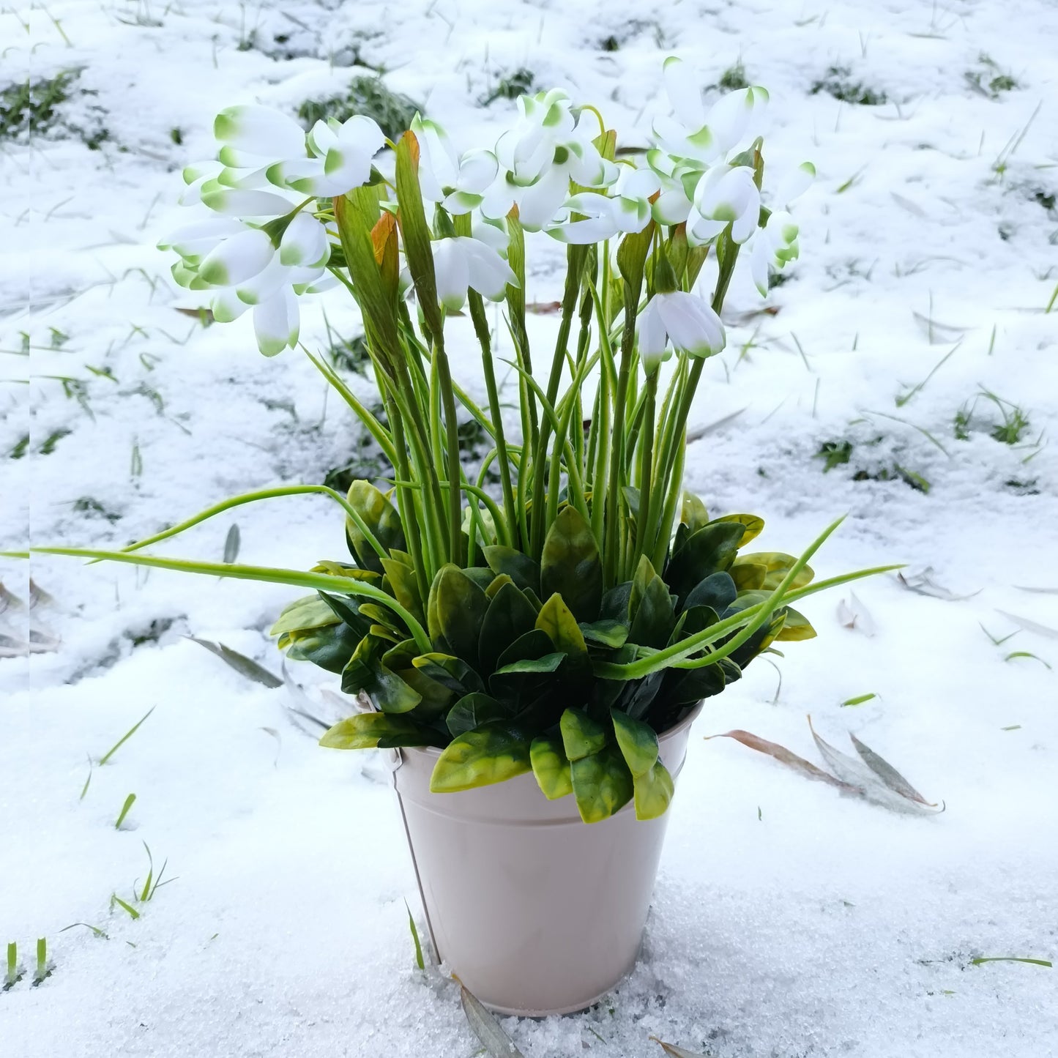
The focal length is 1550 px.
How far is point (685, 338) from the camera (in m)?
0.543
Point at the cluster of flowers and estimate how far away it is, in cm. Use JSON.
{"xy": [479, 185], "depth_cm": 52.2}
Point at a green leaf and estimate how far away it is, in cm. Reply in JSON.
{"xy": [417, 232], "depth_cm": 52.3}
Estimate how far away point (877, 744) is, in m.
0.873
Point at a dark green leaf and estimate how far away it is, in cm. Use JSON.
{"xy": [572, 565], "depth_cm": 62.9}
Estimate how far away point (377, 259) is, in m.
0.542
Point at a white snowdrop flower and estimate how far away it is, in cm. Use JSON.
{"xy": [545, 159], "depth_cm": 52.4}
